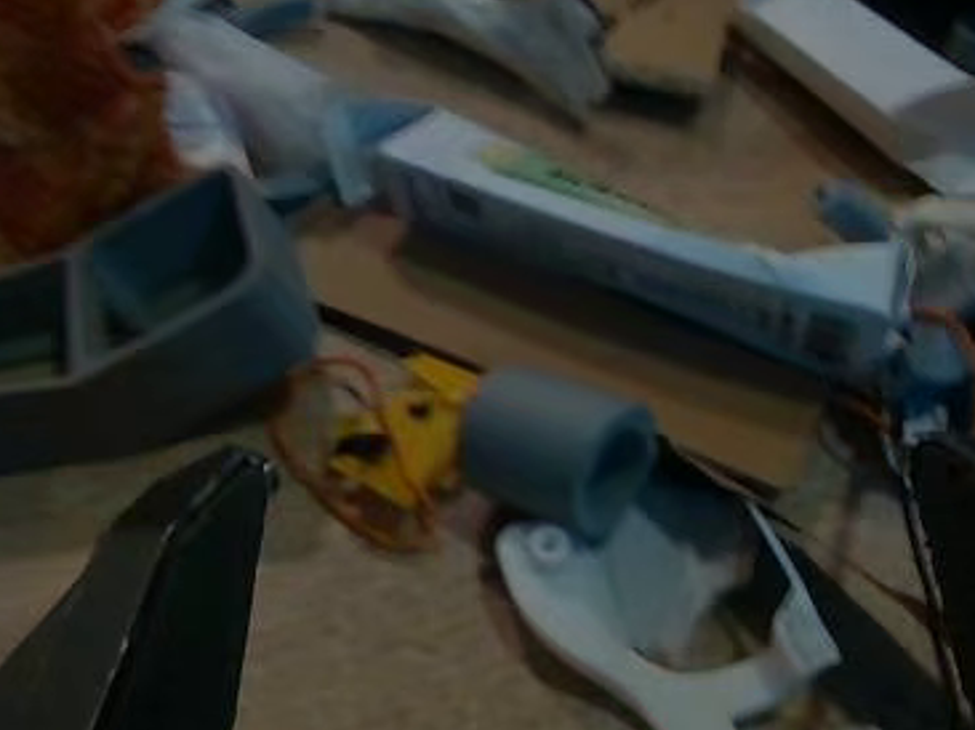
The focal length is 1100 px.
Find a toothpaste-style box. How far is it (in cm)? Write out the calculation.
Location: (624, 233)
Opposite edges: (376, 167), (902, 325)
Size in pixels = sqrt((902 - 376)^2 + (325 - 167)^2) = 549 px
Physical size: about 12.7 cm
Distance = focal length * physical size / size in pixels = 1100 * 12.7 / 549 = 25.4 cm
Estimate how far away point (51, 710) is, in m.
0.068
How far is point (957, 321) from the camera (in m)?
0.246
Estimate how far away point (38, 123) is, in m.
0.258
